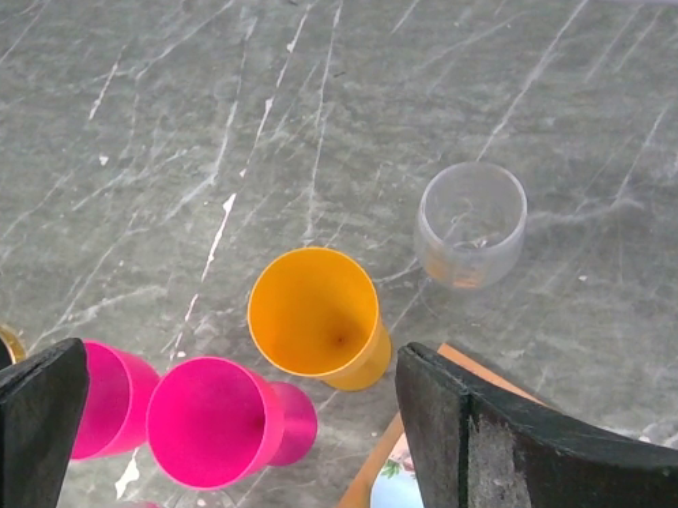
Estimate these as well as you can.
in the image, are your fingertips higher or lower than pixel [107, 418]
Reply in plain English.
The fingertips are higher in the image.
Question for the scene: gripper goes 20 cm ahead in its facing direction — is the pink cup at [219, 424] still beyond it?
No
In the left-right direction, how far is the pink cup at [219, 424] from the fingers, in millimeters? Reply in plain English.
To line the gripper up with the pink cup at [219, 424], it needs to move 30 mm left.
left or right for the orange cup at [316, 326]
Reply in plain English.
In this image, the orange cup at [316, 326] sits on the gripper's right.
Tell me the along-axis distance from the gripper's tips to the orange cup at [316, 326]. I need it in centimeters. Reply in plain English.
Depth-wise, along the approach, the orange cup at [316, 326] lies in front of the fingers by 16.3 cm.
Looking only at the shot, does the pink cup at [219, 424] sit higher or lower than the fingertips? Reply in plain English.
In the shot, the pink cup at [219, 424] appears lower than the fingertips.
